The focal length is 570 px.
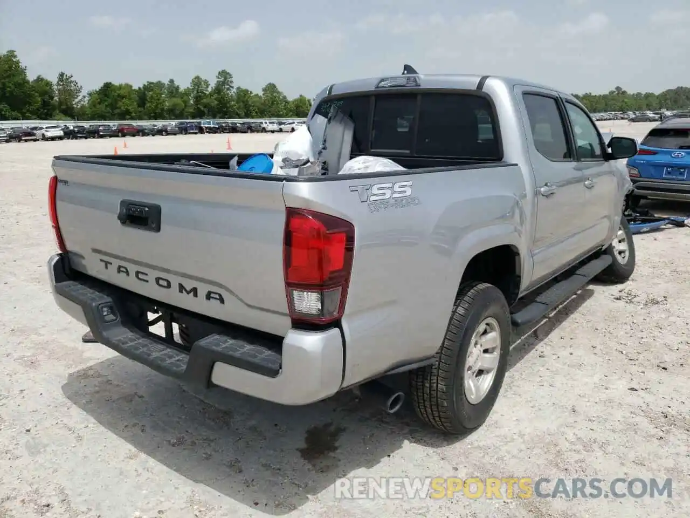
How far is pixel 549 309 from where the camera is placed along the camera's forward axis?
415 cm

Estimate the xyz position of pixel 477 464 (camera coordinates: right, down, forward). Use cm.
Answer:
(72, 112, 311)

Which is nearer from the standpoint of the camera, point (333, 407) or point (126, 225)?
point (126, 225)

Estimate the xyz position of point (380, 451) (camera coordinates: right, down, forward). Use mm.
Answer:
(203, 1087, 3238)

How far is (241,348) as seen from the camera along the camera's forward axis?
2.58 meters

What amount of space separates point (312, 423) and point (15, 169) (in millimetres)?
20837

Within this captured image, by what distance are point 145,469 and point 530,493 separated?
6.56ft

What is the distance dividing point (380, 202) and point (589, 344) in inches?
120

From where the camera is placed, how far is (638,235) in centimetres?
884

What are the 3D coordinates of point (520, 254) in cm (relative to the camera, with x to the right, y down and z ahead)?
(113, -3, 369)

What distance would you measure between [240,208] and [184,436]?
64.0 inches

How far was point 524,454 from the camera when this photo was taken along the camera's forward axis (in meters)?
3.20

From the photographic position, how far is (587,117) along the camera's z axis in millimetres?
5195

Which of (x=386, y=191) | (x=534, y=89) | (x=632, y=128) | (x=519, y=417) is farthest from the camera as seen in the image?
(x=632, y=128)

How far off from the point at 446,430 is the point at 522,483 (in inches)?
18.8

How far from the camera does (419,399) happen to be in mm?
3141

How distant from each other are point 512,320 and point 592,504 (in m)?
1.26

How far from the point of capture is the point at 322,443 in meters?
3.31

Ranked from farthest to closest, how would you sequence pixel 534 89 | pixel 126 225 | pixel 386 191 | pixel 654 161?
pixel 654 161 → pixel 534 89 → pixel 126 225 → pixel 386 191

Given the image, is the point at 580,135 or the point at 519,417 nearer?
the point at 519,417

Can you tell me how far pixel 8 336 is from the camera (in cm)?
488

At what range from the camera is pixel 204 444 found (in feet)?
10.8

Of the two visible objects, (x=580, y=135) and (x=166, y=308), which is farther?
(x=580, y=135)
